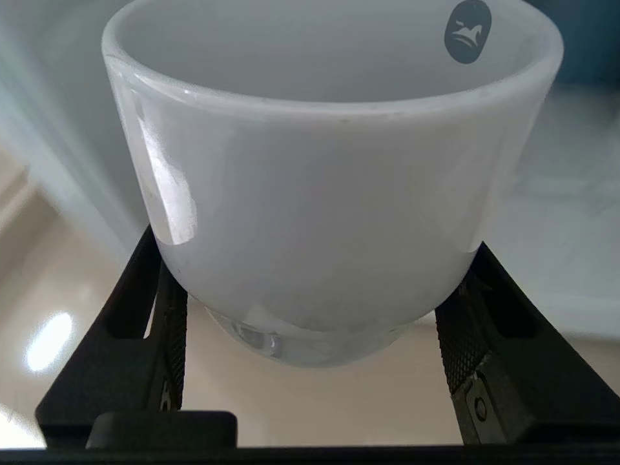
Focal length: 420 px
**Question:** what depth is the cup located at (328,193) at
(in cm) Tell me briefly.
**Answer:** It's 5.6 cm away.

**Question:** What's the distance from my viewpoint to the spot at (306,382)? (in cm) Tell me briefly.
**Answer:** Somewhere near 23.1 cm.

**Question:** what depth is the spot at (547,143) at
(in cm) Tell me briefly.
**Answer:** Approximately 24.7 cm.

**Question:** Quick one: the spot at (268,292) or the spot at (11,130), which is farther out from the camera? Tell me briefly.
**Answer:** The spot at (11,130) is further away.

